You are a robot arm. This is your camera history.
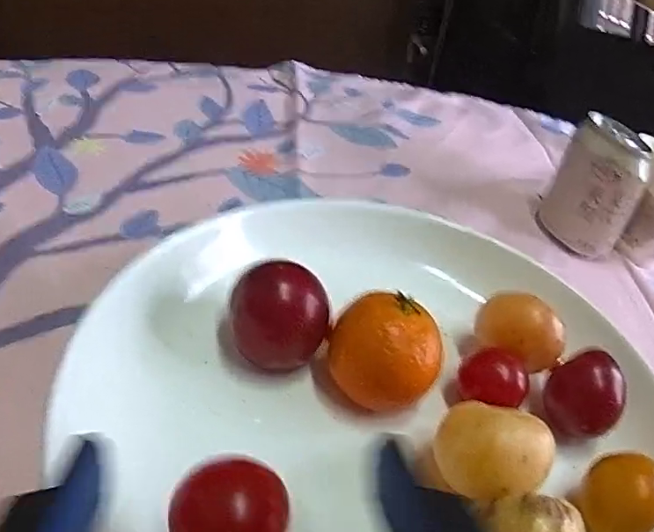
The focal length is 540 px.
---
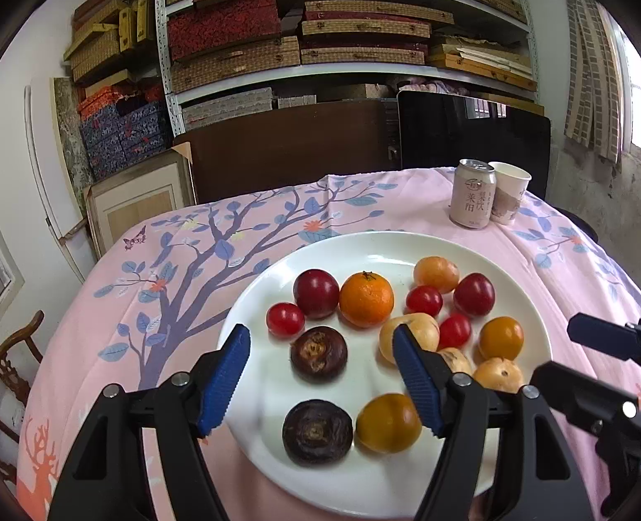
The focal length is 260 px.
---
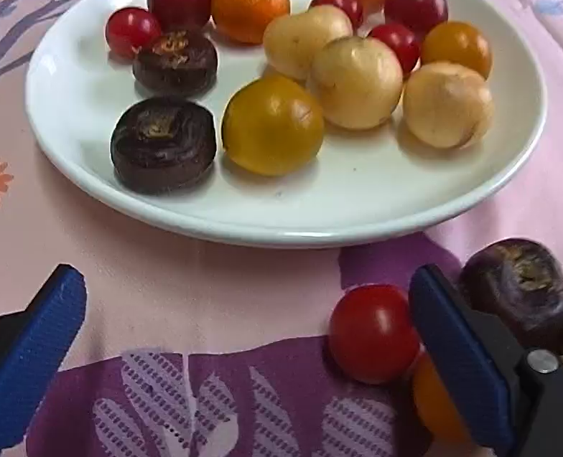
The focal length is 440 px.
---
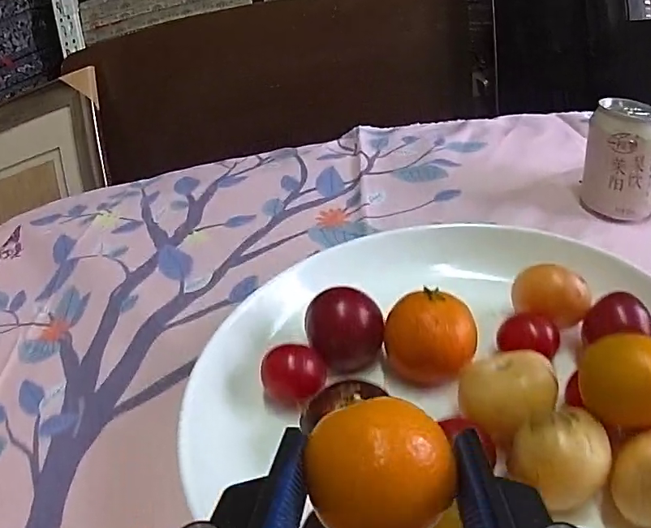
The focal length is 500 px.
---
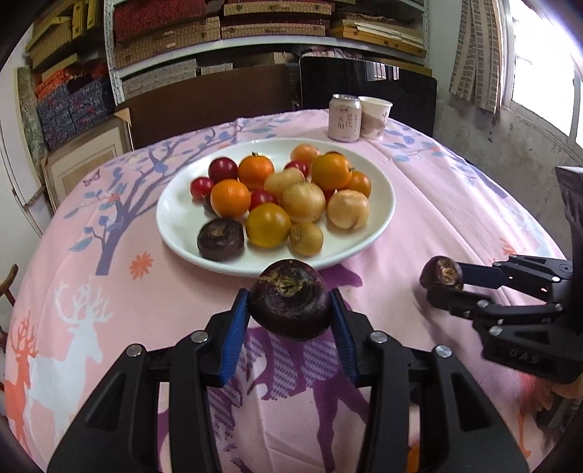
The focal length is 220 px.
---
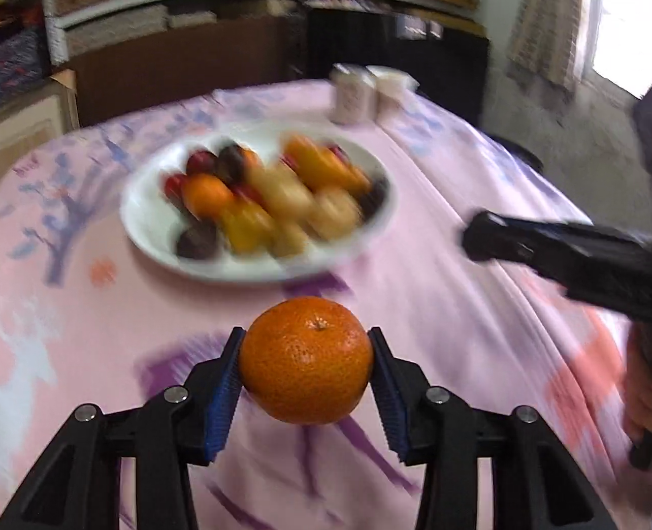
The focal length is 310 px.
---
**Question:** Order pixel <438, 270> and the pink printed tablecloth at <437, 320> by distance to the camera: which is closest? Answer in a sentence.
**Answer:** Of pixel <438, 270> and the pink printed tablecloth at <437, 320>, nearest the camera position is the pink printed tablecloth at <437, 320>.

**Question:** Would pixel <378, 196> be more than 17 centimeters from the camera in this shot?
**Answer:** Yes

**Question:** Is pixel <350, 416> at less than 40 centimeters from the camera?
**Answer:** Yes

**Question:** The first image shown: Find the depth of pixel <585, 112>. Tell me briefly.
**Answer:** The camera is separated from pixel <585, 112> by 108.2 centimeters.

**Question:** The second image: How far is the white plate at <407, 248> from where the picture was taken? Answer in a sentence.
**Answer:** Measured from the camera, the white plate at <407, 248> is 26.1 centimeters away.

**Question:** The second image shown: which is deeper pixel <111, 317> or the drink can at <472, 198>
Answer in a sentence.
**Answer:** Between pixel <111, 317> and the drink can at <472, 198>, the more distant from the lens is the drink can at <472, 198>.

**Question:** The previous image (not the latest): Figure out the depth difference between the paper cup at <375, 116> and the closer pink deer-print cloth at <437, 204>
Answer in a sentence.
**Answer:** Depth-wise, the paper cup at <375, 116> exceeds the pink deer-print cloth at <437, 204> by 12.2 centimeters.

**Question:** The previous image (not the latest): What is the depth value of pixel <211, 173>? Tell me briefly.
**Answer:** The distance from the camera to pixel <211, 173> is 25.3 centimeters.

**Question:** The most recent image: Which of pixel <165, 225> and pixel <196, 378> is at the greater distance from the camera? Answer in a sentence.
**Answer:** When pixel <165, 225> and pixel <196, 378> are compared by camera distance, the farther is pixel <165, 225>.

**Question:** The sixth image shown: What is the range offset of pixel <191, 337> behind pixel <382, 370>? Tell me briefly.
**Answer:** Relative to pixel <382, 370>, pixel <191, 337> is further back by 9.5 centimeters.

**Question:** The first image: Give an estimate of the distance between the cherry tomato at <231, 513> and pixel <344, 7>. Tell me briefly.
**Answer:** The cherry tomato at <231, 513> and pixel <344, 7> are 102.0 centimeters apart.

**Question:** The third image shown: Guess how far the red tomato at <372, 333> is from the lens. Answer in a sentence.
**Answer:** The red tomato at <372, 333> is at a depth of 12.2 centimeters.

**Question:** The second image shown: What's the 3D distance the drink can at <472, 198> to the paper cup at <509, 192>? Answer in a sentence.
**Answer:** A straight line from the drink can at <472, 198> to the paper cup at <509, 192> would be 6.9 centimeters long.

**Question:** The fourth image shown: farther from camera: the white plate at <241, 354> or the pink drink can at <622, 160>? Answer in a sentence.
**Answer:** For the white plate at <241, 354> versus the pink drink can at <622, 160>, the deeper object is the pink drink can.

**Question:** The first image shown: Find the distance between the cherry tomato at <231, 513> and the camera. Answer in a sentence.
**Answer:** Relative to the camera, the cherry tomato at <231, 513> sits at a depth of 10.9 centimeters.

